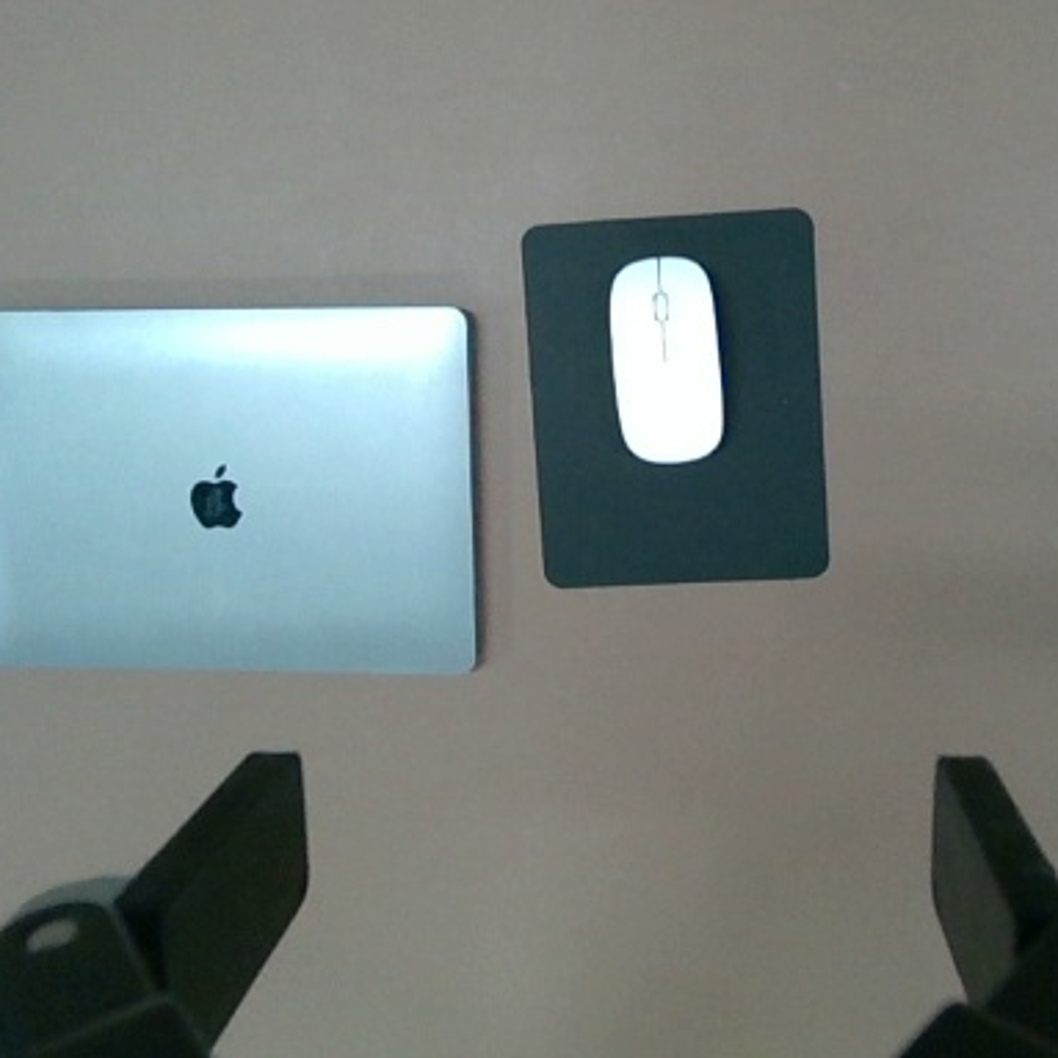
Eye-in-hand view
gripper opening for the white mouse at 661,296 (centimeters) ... 6
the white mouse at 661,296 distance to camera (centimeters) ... 59
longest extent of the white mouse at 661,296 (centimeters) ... 12
